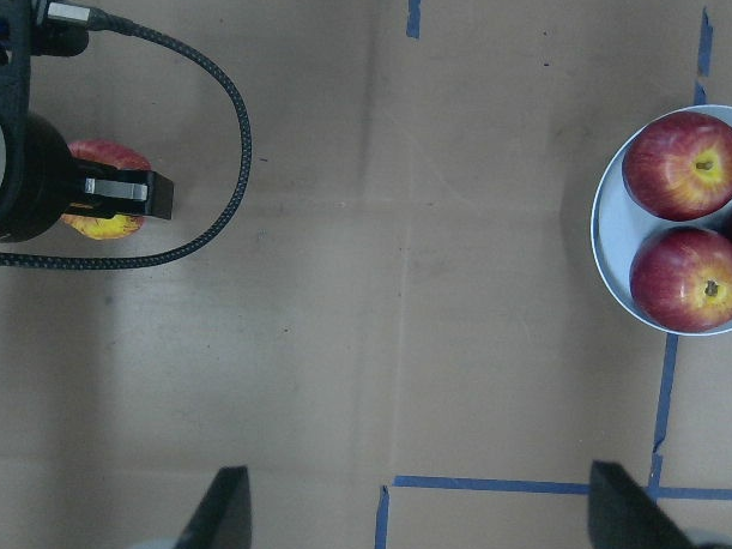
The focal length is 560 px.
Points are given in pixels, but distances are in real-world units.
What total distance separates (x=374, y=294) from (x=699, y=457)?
1.043 feet

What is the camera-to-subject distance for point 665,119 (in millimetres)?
403

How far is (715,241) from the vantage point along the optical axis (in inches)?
15.71

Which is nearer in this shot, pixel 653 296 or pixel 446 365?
pixel 653 296

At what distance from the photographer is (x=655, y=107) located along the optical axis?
44.6cm

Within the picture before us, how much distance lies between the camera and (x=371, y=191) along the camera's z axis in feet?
1.49

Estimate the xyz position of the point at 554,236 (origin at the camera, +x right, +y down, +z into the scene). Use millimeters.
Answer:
(155, -31, 458)

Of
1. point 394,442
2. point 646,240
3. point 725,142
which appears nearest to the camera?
point 725,142

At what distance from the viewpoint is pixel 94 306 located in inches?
18.39

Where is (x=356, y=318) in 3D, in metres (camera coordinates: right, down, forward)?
(-0.008, 0.037, 0.467)

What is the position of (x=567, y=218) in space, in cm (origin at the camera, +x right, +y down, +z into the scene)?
(16.6, -4.6, 45.7)

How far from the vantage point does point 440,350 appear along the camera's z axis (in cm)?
47.0

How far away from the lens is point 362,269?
463 mm

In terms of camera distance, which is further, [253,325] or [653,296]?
[253,325]

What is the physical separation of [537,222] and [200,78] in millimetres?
295

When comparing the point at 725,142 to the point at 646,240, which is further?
the point at 646,240

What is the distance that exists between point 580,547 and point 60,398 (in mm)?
471

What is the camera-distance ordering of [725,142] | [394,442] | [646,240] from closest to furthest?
[725,142] < [646,240] < [394,442]

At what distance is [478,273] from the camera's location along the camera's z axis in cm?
46.2

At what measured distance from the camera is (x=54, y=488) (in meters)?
0.49

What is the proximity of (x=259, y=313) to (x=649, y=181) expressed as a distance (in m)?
0.32

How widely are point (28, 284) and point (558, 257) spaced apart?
44.1 centimetres

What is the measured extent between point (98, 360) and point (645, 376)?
46.4 cm
